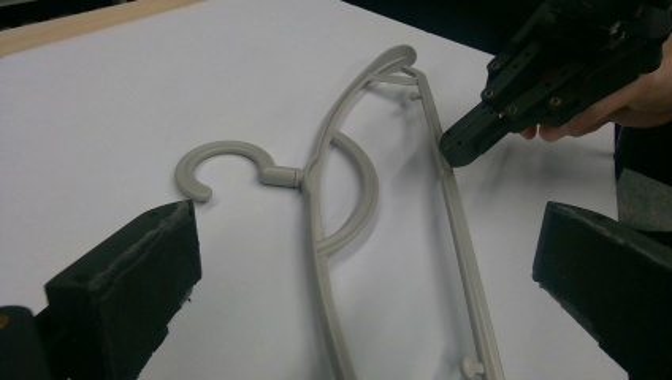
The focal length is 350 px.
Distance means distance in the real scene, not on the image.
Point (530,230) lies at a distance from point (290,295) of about 0.18 metres.
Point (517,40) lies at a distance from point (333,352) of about 0.22 metres.
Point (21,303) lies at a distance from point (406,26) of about 0.50 metres.
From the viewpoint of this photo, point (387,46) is 0.43 metres away.
